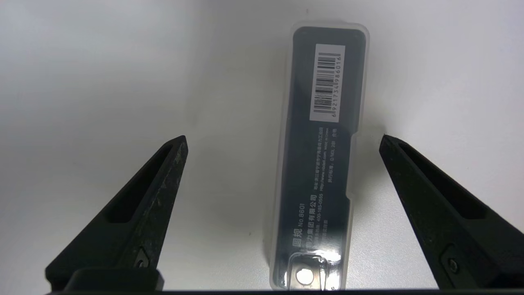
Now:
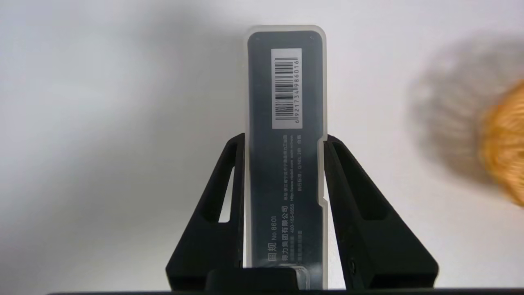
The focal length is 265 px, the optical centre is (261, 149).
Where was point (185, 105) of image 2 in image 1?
[209, 20]
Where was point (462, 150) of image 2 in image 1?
out of view
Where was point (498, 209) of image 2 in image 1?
out of view
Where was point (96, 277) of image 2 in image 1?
[23, 230]
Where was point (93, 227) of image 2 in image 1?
[33, 161]
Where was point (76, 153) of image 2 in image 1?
[27, 45]
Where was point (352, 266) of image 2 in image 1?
on the gripper
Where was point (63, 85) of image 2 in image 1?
out of view
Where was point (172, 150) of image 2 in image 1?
[173, 83]
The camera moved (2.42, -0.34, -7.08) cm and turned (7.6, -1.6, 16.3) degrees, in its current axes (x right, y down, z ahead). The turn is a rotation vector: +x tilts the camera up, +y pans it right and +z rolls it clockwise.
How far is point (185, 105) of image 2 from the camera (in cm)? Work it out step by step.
Same point in image 1: (209, 20)
Lens distortion: small
Corrected for the turn = (209, 20) rotated by (-7.6, 1.6, -16.3) degrees = (192, 79)
Disparity in y = 79 - 105 = -26 px
Pixels from centre = 79 - 149 = -70 px
Depth = (focal length * move down - pixels from centre * move ahead) / disparity = (265 * (-0.34) - (-70) * (-7.08)) / (-26) = (-90.1 - 495.6) / (-26) = -585.7 / (-26) = 22.5 cm
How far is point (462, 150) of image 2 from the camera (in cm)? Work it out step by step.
Same point in image 1: out of view, so can't triangulate
Depth by eye: about 19.6 cm
